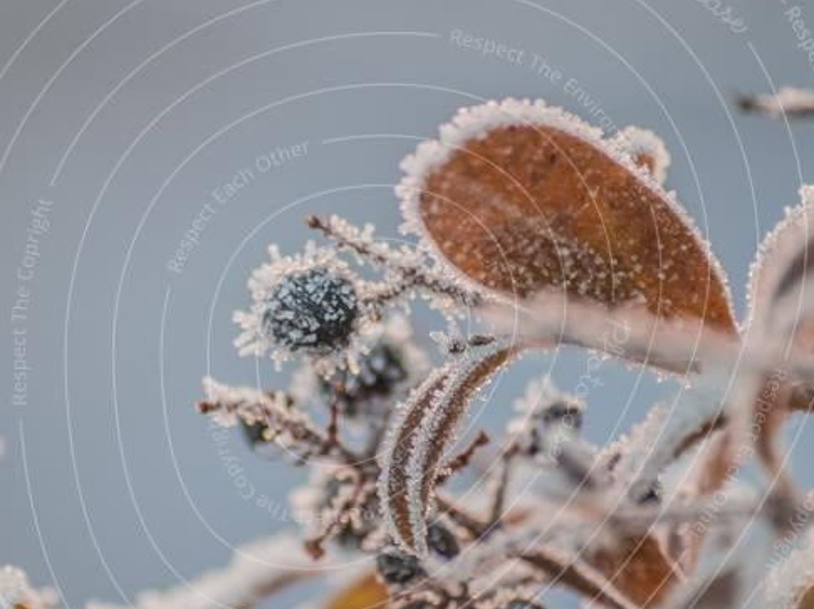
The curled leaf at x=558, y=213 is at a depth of 14.3 cm.
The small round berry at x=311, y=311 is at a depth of 14.4 cm.
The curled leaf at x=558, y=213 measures 1.5 cm across.
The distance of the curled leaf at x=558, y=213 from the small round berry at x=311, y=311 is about 2.3 cm.
